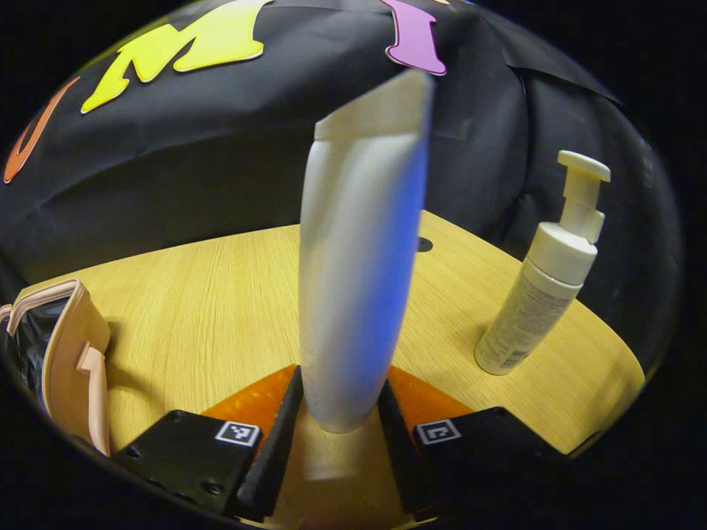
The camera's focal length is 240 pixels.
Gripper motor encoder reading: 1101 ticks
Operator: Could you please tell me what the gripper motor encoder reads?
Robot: 1101 ticks.
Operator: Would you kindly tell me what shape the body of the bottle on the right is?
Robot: The body of the bottle is cylindrical.
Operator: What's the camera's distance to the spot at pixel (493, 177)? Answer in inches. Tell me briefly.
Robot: I'd estimate 19.6 inches.
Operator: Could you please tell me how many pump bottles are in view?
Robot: One pump bottle.
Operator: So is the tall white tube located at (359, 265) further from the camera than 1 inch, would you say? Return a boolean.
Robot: True
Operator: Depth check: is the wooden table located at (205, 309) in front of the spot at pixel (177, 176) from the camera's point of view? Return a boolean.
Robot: True
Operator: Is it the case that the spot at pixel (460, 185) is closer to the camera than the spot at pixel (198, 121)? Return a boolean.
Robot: False
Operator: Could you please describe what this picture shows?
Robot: A gripper holds a white tube above a light wooden table, with a white pump bottle to the right, a pink item to the left, and colourful letters on a black backdrop.
